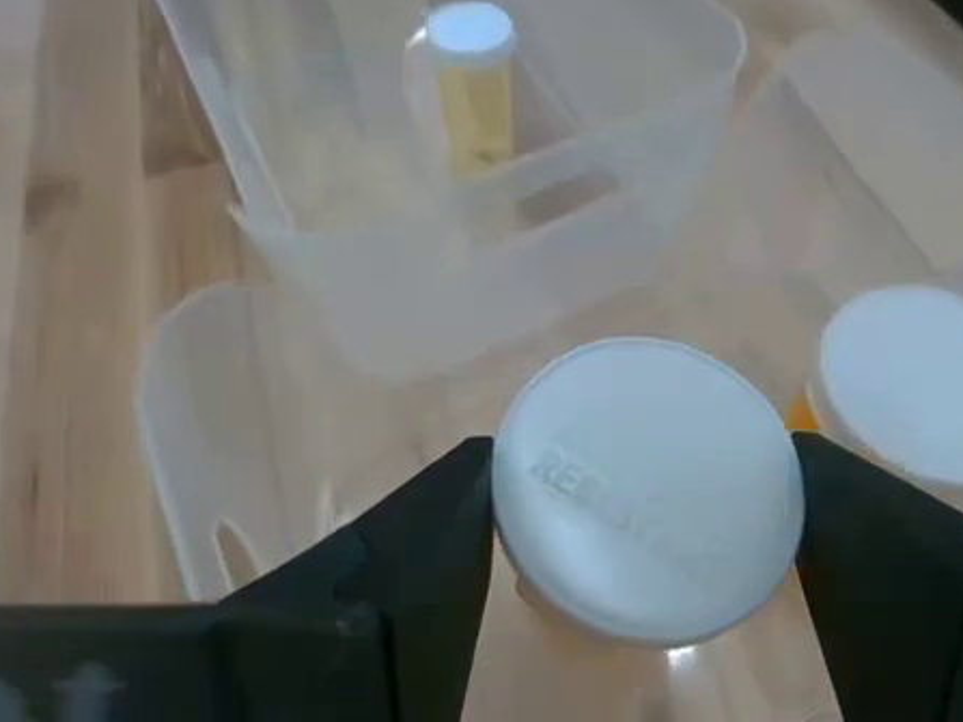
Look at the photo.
Query: How far should the jaws open to grab the white cap seen at (645, 475), in centimeters? Round it. Answer in JSON.
Result: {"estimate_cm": 4}
